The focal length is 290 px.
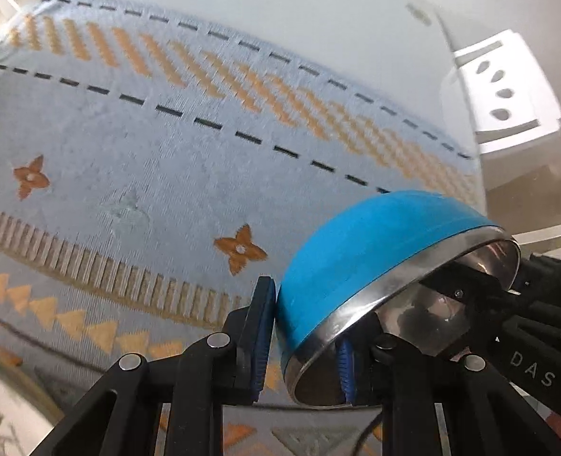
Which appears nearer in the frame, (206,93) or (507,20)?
(206,93)

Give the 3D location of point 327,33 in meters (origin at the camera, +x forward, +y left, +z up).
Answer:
(0.354, -0.064, 0.282)

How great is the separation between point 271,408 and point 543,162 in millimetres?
1731

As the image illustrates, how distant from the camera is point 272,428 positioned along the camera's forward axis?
0.204 meters

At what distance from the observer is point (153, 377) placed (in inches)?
2.78

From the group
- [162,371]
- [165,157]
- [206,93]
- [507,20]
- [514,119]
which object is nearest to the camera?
[162,371]

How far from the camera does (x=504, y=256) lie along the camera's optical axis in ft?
0.399

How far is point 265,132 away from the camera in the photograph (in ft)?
0.893

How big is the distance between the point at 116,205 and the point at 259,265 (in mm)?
127

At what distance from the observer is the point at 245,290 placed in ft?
0.751

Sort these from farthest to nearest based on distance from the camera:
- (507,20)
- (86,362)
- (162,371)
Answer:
1. (507,20)
2. (86,362)
3. (162,371)

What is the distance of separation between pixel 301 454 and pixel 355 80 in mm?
429

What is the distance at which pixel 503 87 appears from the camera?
47.5 centimetres

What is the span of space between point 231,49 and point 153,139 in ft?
0.477

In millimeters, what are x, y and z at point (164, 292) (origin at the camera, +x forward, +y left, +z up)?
(206, 87, -49)

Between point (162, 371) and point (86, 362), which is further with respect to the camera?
point (86, 362)

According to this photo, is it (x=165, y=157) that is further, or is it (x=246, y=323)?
(x=165, y=157)

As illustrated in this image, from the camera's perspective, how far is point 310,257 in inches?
4.06

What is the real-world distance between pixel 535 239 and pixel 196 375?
69.4 centimetres

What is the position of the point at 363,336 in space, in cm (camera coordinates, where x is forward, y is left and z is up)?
(8.2, -2.4, -3.3)

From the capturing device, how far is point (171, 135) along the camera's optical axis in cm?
23.7

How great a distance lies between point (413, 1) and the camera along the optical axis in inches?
21.50

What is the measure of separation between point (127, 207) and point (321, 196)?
0.174m
